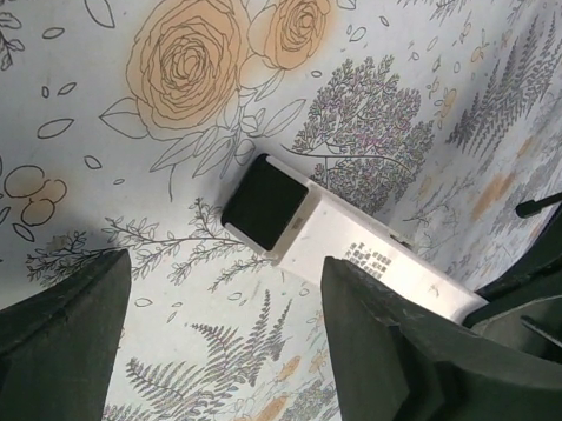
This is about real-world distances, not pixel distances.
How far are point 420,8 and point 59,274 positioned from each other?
0.539 ft

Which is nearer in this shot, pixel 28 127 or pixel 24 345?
pixel 24 345

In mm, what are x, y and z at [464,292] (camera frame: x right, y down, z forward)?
(79, 36, 230)

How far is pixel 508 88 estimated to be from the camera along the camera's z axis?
33.3 centimetres

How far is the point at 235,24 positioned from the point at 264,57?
0.02 meters

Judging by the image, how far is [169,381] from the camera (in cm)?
20.7

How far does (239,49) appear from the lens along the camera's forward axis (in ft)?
0.46

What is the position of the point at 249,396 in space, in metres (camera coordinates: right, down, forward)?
(-0.018, 0.104, 0.283)

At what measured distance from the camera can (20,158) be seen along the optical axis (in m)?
0.11

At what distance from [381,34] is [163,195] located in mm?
103

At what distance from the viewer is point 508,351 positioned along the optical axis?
0.09 m

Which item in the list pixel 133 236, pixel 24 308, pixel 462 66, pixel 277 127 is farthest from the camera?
pixel 462 66

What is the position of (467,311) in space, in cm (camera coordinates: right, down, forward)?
(8.3, 4.5, 23.7)

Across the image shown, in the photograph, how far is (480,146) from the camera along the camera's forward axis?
35.2cm

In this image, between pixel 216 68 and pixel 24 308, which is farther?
pixel 216 68

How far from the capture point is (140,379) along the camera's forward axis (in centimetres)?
19.1

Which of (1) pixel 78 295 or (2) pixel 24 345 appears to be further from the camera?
(1) pixel 78 295

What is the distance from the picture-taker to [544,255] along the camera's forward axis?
0.27 meters

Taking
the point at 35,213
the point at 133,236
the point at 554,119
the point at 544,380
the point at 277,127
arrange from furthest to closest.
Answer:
the point at 554,119, the point at 277,127, the point at 133,236, the point at 35,213, the point at 544,380

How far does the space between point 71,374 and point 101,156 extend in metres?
0.05

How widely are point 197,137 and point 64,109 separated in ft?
0.14

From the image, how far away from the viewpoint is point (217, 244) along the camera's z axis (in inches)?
7.14
